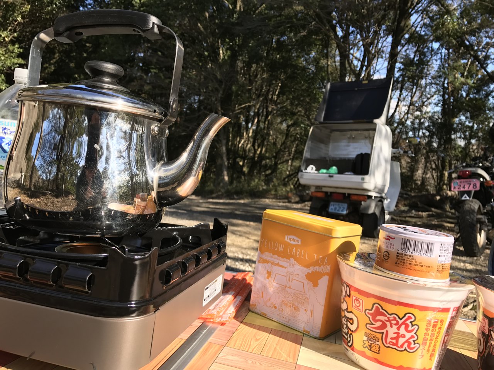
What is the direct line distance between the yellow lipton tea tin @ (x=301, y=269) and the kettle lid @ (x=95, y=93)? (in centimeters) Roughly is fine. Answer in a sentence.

The kettle lid @ (x=95, y=93) lies at a distance from the yellow lipton tea tin @ (x=301, y=269) of about 30cm.

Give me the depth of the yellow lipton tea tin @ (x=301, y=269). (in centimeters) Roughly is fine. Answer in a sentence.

The z-distance from the camera to the yellow lipton tea tin @ (x=301, y=269) is 53cm.

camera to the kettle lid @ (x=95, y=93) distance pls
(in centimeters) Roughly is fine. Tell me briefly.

The camera depth at the kettle lid @ (x=95, y=93) is 46cm.

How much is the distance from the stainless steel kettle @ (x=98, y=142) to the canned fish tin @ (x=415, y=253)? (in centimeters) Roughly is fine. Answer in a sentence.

The direct distance between the stainless steel kettle @ (x=98, y=142) and the canned fish tin @ (x=415, y=253) works out to 33cm.

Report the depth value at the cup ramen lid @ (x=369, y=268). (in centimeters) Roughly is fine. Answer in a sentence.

Seen from the camera, the cup ramen lid @ (x=369, y=268) lies at a depth of 47cm.

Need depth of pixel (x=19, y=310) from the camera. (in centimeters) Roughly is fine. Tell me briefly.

The camera is separated from pixel (x=19, y=310) by 38cm.

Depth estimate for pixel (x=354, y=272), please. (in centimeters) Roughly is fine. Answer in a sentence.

Relative to the camera, pixel (x=354, y=272) sits at a depth of 46cm.

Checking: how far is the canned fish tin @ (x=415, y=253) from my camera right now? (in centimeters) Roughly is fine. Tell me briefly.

The depth of the canned fish tin @ (x=415, y=253) is 44cm.

